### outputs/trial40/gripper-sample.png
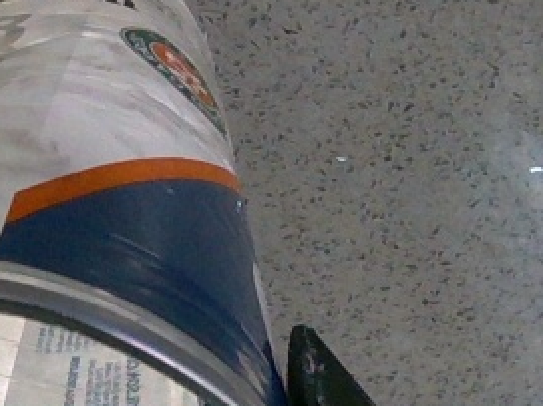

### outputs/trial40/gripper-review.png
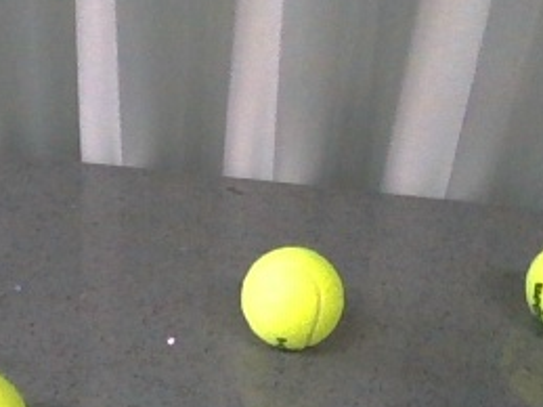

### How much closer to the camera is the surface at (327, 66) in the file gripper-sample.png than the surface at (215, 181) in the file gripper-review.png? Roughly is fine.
50 centimetres

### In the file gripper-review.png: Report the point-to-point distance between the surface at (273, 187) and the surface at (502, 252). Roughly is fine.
20 centimetres

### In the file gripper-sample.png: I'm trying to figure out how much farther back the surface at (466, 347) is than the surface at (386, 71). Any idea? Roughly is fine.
5 centimetres

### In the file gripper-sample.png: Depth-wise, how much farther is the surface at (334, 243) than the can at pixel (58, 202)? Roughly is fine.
23 centimetres

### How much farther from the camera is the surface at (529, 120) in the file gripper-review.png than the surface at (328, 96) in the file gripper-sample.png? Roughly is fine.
47 centimetres

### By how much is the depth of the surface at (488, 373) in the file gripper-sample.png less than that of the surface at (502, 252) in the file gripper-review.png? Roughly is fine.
38 centimetres

